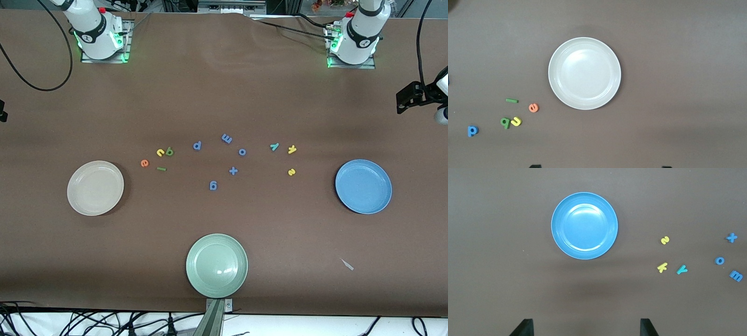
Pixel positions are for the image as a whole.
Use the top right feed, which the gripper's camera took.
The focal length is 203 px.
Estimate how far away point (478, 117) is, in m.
0.599
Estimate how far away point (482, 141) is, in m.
0.613
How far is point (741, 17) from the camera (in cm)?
55.3
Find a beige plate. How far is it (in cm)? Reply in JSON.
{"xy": [585, 74], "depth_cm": 57.4}
